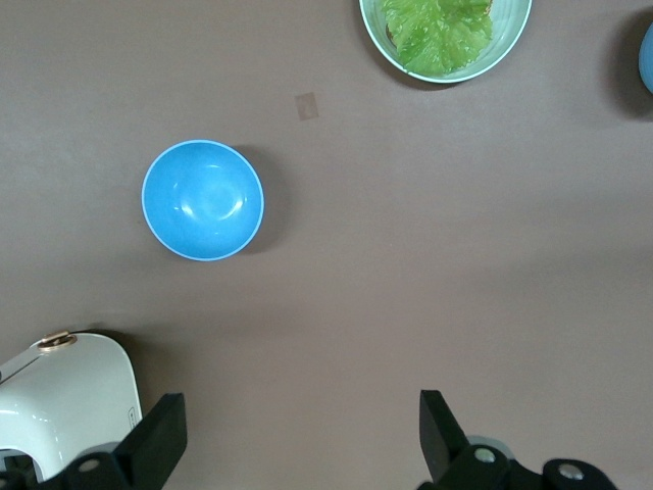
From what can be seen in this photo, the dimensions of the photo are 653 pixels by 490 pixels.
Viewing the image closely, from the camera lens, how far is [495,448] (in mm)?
106

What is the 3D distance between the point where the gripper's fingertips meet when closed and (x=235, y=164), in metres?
0.348

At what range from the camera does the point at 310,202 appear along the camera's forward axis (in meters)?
0.501

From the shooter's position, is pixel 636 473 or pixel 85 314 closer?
pixel 85 314

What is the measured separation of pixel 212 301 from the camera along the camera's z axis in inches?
20.42

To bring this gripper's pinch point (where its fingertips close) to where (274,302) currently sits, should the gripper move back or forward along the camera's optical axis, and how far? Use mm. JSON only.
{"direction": "forward", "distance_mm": 358}

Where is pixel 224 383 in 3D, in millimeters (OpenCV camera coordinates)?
(-143, 183, 540)

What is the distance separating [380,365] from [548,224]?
0.965ft

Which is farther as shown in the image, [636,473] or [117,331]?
[636,473]

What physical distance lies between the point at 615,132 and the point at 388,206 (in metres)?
0.307

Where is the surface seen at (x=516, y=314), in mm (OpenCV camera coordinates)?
(257, 90, 541)

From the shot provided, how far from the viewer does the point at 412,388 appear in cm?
55.4

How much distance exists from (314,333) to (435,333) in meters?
0.164

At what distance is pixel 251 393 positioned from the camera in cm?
54.4

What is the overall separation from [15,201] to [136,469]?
511 mm

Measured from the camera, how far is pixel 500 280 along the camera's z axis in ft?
1.741

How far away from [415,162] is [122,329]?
43.8 centimetres

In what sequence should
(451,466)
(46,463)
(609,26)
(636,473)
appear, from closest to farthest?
(451,466), (46,463), (609,26), (636,473)

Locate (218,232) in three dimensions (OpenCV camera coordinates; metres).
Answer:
(-0.137, -0.021, 0.488)

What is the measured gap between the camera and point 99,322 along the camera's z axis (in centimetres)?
51.6

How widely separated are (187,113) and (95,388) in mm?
332

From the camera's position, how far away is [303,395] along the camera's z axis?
0.548 m

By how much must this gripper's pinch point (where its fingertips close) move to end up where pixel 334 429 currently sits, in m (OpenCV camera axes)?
(0.017, 0.193, 0.396)

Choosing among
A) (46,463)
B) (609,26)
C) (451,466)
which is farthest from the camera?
(609,26)

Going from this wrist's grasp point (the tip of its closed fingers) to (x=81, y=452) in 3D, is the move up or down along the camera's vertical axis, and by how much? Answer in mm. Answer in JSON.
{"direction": "down", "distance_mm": 146}

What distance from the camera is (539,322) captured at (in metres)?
0.544

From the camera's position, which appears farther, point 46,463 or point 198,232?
point 198,232
